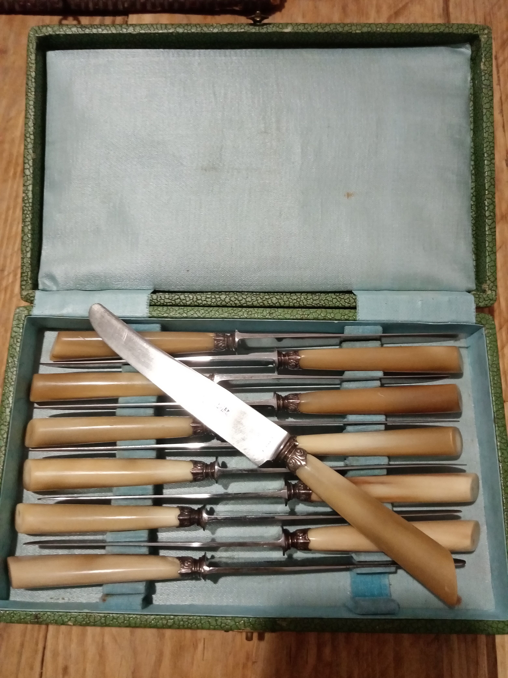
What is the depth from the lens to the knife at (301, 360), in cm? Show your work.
Edge pixels: (177, 360), (461, 360)
Actual size parallel to the image plane ≈ 15.6 cm
Size in the image = 461 − 177 = 284 px
Focal length ≈ 510 px
Distance = focal length × actual size / size in the image = 510 × 15.6 / 284 = 28.0 cm
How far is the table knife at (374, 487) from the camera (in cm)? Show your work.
Edge pixels: (60, 500), (480, 484)
Actual size parallel to the image plane ≈ 21.5 cm
Size in the image = √((480 − 60)² + (500 − 484)²) = 420 px
Distance = focal length × actual size / size in the image = 510 × 21.5 / 420 = 26.1 cm
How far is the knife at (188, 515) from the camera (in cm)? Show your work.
Edge pixels: (13, 518), (340, 518)
Actual size parallel to the image plane ≈ 16.6 cm
Size in the image = 340 − 13 = 327 px
Distance = focal length × actual size / size in the image = 510 × 16.6 / 327 = 25.9 cm
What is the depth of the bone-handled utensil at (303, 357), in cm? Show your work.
Edge pixels: (178, 360), (462, 360)
Actual size parallel to the image plane ≈ 15.6 cm
Size in the image = 462 − 178 = 284 px
Distance = focal length × actual size / size in the image = 510 × 15.6 / 284 = 28.0 cm
